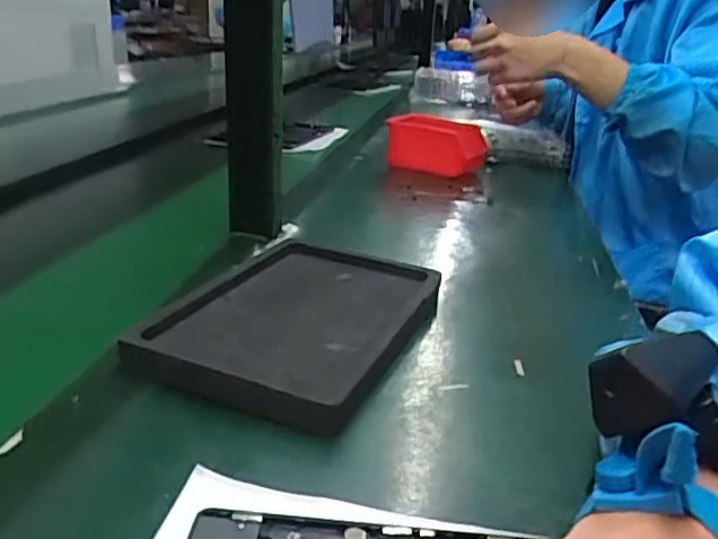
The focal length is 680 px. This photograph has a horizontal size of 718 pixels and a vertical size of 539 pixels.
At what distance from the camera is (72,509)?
0.324m

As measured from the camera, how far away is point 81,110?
4.141 feet

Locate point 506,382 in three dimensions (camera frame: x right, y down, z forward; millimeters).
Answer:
(102, 78, 466)

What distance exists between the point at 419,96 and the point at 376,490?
51.27 inches

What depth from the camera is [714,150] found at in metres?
0.805

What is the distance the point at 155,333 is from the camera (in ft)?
1.469

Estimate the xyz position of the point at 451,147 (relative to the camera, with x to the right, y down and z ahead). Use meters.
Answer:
(0.138, -0.183, 1.013)

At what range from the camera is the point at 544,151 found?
107.8cm

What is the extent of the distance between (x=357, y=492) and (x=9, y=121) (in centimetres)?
122.0

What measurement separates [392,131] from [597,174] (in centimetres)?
32.9

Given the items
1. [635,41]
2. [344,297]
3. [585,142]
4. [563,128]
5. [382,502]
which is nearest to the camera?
[382,502]

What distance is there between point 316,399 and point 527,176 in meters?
0.709

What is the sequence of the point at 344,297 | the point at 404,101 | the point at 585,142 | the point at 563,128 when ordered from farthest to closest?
1. the point at 404,101
2. the point at 563,128
3. the point at 585,142
4. the point at 344,297

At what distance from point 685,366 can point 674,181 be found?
0.639 meters

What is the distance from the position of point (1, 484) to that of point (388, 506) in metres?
0.195

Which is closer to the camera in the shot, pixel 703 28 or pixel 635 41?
pixel 703 28

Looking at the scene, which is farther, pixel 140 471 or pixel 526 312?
pixel 526 312

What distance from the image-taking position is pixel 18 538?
0.999 ft

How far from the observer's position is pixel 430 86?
1.516 meters

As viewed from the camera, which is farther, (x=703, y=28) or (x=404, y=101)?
(x=404, y=101)

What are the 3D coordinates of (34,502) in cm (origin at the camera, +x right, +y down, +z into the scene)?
(-15.9, 11.4, 33.0)

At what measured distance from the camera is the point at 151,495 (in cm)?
33.5

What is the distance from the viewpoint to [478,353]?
0.500 metres
